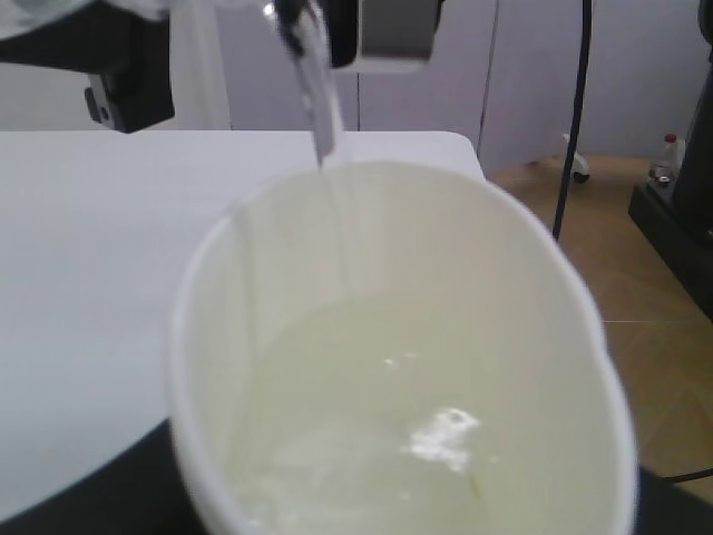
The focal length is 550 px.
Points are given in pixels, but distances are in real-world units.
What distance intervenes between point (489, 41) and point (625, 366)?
122.9cm

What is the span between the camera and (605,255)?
203.9 cm

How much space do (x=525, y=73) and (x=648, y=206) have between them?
1.945 metres

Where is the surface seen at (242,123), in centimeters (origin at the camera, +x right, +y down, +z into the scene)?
(-40.8, -45.1, 196.3)

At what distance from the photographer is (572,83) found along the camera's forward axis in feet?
7.206

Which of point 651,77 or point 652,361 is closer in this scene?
point 652,361

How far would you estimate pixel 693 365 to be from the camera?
1582mm

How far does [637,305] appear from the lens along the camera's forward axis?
180.6cm

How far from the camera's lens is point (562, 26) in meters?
2.070

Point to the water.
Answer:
[379,436]

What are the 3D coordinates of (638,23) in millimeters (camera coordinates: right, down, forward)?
(1113, -889, 2181)

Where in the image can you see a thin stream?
[316, 96]

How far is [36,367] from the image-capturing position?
281 mm

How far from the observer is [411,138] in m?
0.544

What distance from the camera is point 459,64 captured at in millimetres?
2064

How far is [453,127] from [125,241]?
1.971 metres

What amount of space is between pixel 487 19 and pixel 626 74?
0.717 meters

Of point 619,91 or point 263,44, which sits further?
point 619,91
